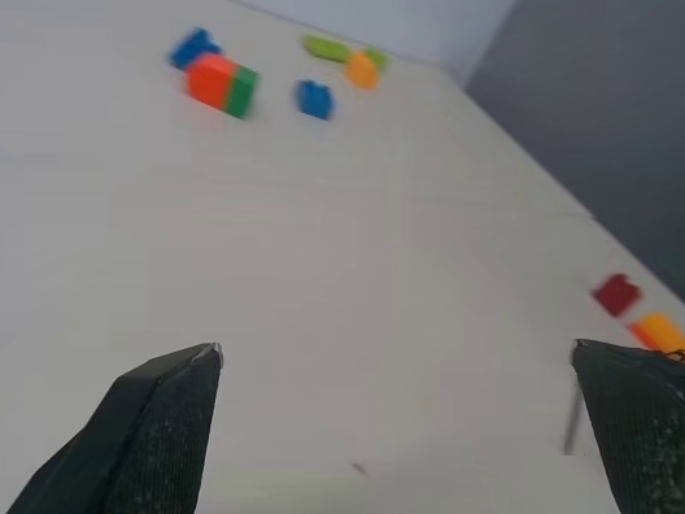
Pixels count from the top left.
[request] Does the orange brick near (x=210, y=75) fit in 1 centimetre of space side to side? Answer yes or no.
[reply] no
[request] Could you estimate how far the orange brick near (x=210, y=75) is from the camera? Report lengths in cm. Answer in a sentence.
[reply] That's 39.0 centimetres.
